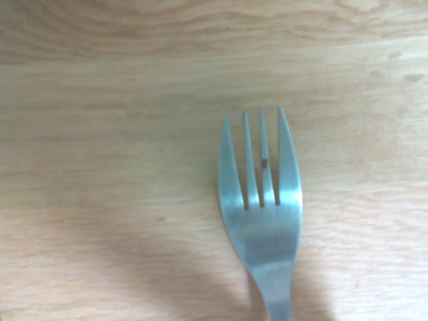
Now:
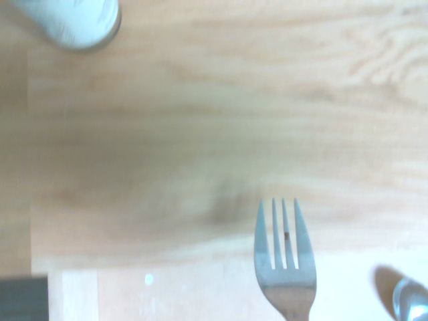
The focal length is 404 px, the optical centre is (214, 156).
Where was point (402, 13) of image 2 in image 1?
out of view
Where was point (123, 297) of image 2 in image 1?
out of view
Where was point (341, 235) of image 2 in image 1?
out of view
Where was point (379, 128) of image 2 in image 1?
out of view
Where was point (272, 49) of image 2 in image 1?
out of view
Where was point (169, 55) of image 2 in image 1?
out of view
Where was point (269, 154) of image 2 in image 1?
out of view
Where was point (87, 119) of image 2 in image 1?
out of view
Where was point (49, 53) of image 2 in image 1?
out of view
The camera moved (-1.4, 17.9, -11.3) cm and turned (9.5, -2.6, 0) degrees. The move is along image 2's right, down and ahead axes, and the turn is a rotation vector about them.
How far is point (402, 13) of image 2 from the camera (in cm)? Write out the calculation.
Same point in image 1: out of view, so can't triangulate
Depth ≈ 24.1 cm
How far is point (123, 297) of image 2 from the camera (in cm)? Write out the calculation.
Same point in image 1: out of view, so can't triangulate
Depth ≈ 24.3 cm
